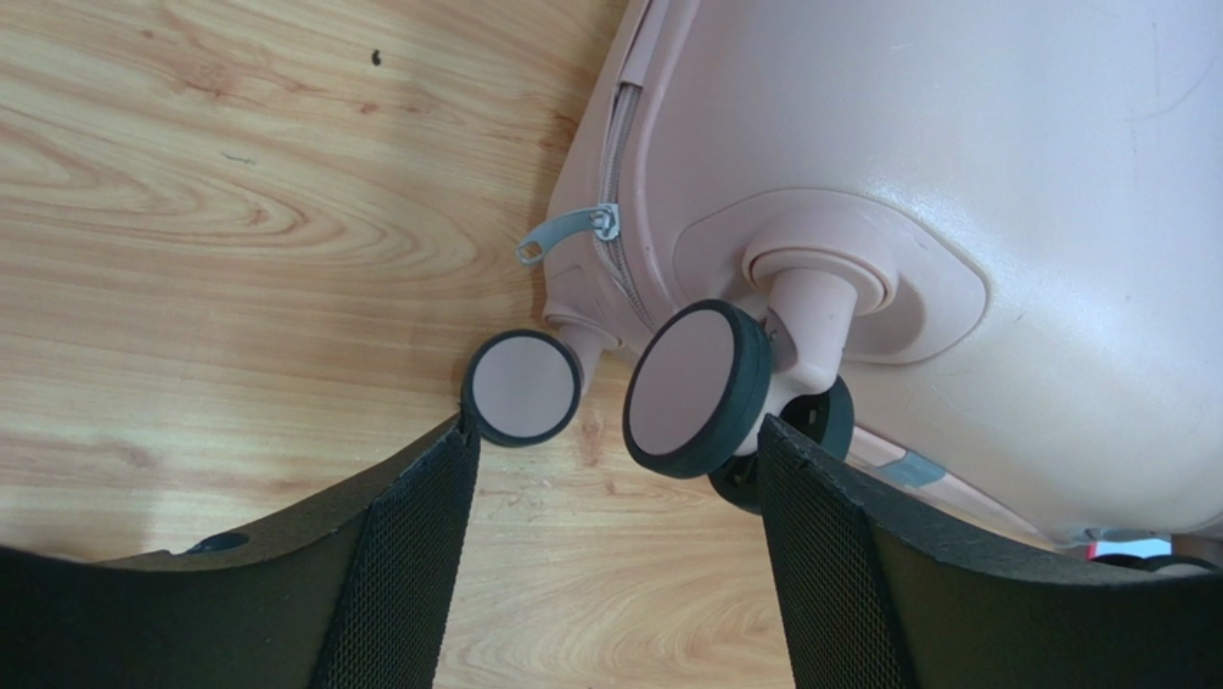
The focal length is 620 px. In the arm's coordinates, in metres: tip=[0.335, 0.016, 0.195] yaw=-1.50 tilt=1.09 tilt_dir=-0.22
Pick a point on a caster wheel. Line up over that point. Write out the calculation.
Caster wheel: at (524, 379)
Spot straight below the gripper: (435, 429)
Error right in the picture ≈ 0.029 m
Error up in the picture ≈ 0.024 m
Picture right, in the arm's axes = (cos(yaw), sin(yaw)) = (cos(-1.50), sin(-1.50)) = (0.071, -0.997)
Picture up, in the arm's axes = (-sin(yaw), cos(yaw)) = (0.997, 0.071)
Move = error right * picture right + error up * picture up = 0.029 * (0.071, -0.997) + 0.024 * (0.997, 0.071) = (0.026, -0.027) m
Target = tip + move = (0.335, 0.016) + (0.026, -0.027) = (0.361, -0.011) m
Length of the move = sqrt(0.026^2 + (-0.027)^2) = 0.037 m
Lined up before the move (within 0.02 m)? 0.037 >= 0.02, so no
